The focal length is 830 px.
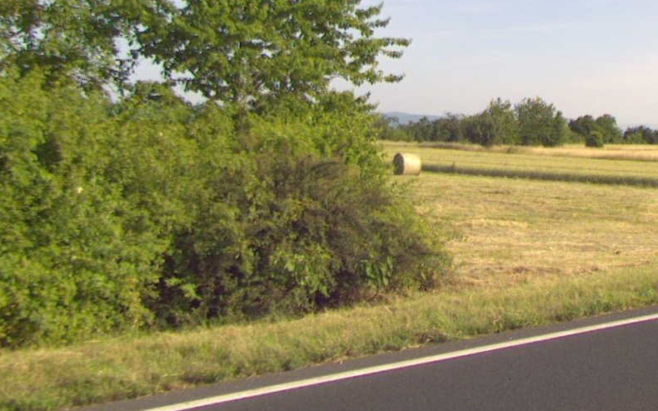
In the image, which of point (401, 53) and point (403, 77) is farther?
point (403, 77)

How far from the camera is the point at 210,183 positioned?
393 inches

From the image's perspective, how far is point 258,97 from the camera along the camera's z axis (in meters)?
16.4

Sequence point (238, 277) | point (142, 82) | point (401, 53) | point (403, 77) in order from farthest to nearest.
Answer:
point (403, 77) > point (401, 53) > point (142, 82) > point (238, 277)

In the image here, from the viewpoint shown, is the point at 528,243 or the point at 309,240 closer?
the point at 309,240

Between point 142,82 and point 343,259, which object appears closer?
point 343,259

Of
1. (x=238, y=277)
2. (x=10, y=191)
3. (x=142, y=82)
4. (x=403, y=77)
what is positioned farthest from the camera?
(x=403, y=77)

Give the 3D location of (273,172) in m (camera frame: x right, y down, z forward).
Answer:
(-0.61, -0.38, 9.94)

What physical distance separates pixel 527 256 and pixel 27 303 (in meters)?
11.0

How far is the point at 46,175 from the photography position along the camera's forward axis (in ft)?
27.7

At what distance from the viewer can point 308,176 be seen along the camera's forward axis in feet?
34.4

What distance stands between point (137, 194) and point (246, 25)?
7535mm

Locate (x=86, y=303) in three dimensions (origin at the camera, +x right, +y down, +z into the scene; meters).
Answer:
(-2.34, 0.91, 8.71)

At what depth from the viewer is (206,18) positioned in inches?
645

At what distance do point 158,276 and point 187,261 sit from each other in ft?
1.08

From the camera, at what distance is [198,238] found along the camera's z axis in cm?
886

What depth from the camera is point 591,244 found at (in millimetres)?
18367

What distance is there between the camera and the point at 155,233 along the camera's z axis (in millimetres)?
8800

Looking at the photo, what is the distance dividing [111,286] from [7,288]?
2.62 feet

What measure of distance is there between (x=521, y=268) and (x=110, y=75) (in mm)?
10430

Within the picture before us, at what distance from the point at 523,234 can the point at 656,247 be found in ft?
11.7

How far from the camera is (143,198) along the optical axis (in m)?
9.17

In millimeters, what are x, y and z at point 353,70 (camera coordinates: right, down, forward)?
(528, -2689, 17115)
